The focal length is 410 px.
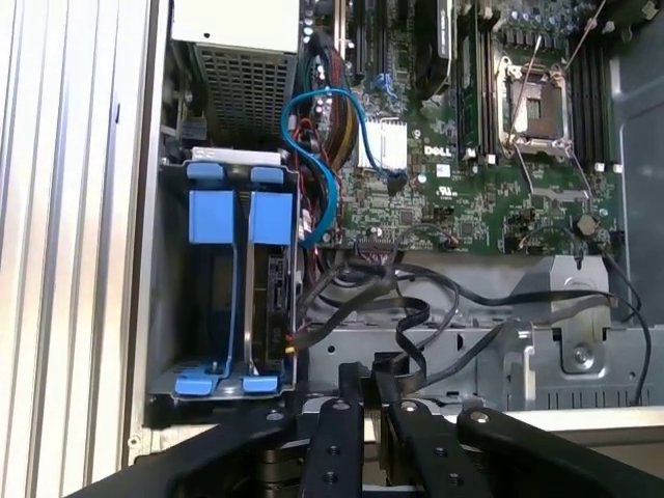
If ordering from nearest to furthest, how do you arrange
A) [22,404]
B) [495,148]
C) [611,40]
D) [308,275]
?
1. [308,275]
2. [22,404]
3. [495,148]
4. [611,40]

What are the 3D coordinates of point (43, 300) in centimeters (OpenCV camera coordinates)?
(-22.7, 3.6, 32.0)

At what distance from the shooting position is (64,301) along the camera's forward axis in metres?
0.323

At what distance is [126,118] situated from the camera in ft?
1.145

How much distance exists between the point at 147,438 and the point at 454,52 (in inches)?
12.57

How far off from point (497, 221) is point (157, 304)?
0.304 m

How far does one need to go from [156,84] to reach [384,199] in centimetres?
21.5

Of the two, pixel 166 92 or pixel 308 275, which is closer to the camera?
pixel 166 92

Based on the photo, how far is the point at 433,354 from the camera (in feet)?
0.903

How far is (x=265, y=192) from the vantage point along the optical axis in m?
0.214

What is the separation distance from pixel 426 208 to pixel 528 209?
101 millimetres

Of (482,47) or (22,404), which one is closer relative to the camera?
(22,404)

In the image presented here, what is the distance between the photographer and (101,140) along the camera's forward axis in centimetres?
34.2

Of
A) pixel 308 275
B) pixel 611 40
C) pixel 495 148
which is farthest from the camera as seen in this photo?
pixel 611 40

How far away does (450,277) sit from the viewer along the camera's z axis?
0.380 m

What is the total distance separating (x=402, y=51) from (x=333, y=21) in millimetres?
68

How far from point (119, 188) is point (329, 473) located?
32.6 centimetres

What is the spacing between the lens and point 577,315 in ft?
0.965

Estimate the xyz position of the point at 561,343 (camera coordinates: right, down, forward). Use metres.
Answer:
(0.165, 0.064, 0.291)

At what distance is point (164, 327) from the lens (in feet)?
0.747

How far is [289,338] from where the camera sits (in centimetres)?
20.1

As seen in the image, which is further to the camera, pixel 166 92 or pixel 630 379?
pixel 630 379

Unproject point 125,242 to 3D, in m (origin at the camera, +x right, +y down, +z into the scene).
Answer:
(-0.170, -0.010, 0.338)
